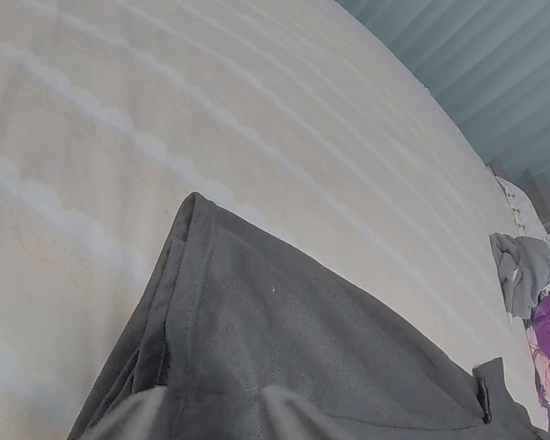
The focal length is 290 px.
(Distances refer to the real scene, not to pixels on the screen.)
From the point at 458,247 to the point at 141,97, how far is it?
491 mm

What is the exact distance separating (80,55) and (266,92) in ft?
0.599

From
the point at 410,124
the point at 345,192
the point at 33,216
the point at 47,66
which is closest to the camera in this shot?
the point at 33,216

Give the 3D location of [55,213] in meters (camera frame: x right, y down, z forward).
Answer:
(-0.112, -0.006, 0.122)

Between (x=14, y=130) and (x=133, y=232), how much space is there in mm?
97

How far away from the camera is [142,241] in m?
0.147

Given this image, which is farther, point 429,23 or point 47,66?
point 429,23

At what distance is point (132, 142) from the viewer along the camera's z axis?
0.563 feet

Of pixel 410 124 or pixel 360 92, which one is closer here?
pixel 360 92

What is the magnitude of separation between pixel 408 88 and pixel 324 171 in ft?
2.376

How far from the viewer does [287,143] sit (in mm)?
274

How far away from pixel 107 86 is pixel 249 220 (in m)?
0.143

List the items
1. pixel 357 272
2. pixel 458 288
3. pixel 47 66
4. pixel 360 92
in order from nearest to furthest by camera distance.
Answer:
1. pixel 47 66
2. pixel 357 272
3. pixel 458 288
4. pixel 360 92

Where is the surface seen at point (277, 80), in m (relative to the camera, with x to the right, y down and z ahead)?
(0.007, -0.162, 0.326)

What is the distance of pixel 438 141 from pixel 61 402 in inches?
33.60

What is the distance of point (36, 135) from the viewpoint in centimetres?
13.1

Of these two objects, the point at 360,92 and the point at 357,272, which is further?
the point at 360,92

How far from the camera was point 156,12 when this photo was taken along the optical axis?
0.265 meters

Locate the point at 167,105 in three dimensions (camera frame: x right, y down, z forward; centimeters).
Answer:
(-7.9, -9.0, 20.5)

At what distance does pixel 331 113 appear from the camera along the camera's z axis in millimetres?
367

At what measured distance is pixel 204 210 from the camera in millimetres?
181

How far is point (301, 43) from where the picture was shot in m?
0.445

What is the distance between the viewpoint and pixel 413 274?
0.313m
